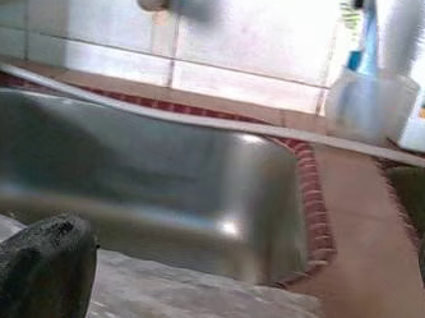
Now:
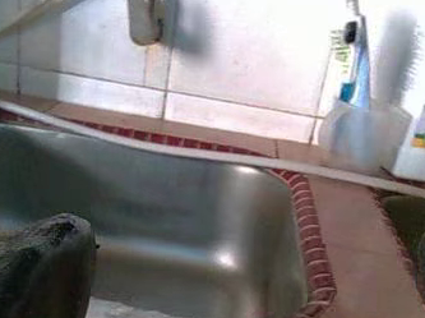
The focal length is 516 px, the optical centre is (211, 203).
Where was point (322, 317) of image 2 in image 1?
[320, 275]
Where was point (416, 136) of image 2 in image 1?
[424, 106]
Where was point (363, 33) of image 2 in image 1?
[372, 0]
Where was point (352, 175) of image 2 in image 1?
[358, 145]
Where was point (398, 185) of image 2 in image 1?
[404, 156]
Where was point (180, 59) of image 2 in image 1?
[188, 26]
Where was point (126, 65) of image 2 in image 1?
[134, 32]
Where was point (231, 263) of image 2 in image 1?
[234, 231]
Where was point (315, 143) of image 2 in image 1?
[322, 113]
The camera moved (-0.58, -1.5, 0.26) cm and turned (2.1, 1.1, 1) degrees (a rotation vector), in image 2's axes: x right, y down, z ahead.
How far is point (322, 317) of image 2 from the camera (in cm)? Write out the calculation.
Same point in image 1: (320, 275)
Lens distortion: small
With the camera's turn undone = (320, 275) rotated by (-2.1, -1.1, -1) degrees = (312, 292)
Parallax in y = 292 - 317 = -25 px
Pixels from centre = 292 - 203 = 89 px
Depth = (focal length · move down - pixels from centre · move ahead) / parallax = (516 · (-1.5) - 89 · 0.26) / (-25) = (-774 - 23.14) / (-25) = -797.14 / (-25) = 31.9 cm
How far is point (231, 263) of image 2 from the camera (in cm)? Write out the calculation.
Same point in image 1: (234, 231)
Lens distortion: small
With the camera's turn undone = (234, 231) rotated by (-2.1, -1.1, -1) degrees = (225, 250)
Parallax in y = 250 - 263 = -13 px
Pixels from centre = 250 - 203 = 47 px
Depth = (focal length · move down - pixels from centre · move ahead) / parallax = (516 · (-1.5) - 47 · 0.26) / (-13) = (-774 - 12.22) / (-13) = -786.22 / (-13) = 60.5 cm
